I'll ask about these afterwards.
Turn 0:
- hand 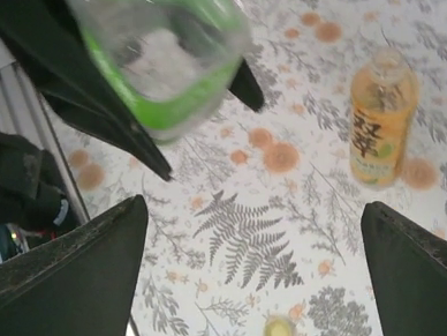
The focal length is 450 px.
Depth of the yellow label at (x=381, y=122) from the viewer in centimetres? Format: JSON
{"result_cm": 40.8}
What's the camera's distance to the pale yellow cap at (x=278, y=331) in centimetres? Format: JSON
{"result_cm": 49.5}
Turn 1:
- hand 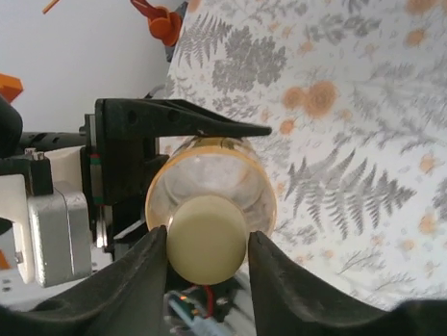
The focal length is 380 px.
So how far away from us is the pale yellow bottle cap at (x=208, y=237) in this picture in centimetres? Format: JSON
{"result_cm": 14.3}
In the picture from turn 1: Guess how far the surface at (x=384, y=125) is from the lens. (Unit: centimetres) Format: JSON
{"result_cm": 40.9}
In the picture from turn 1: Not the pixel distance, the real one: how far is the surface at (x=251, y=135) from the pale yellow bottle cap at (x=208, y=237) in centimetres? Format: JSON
{"result_cm": 13.6}
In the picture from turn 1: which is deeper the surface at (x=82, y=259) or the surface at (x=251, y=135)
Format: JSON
{"result": "surface at (x=251, y=135)"}
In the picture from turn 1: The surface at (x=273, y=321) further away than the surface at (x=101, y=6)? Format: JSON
{"result": false}
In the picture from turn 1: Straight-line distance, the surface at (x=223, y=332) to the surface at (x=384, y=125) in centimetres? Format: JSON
{"result_cm": 35.5}
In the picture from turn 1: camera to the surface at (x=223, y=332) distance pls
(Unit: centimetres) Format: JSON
{"result_cm": 53.7}
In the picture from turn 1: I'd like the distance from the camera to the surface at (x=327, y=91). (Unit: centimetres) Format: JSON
{"result_cm": 46.9}
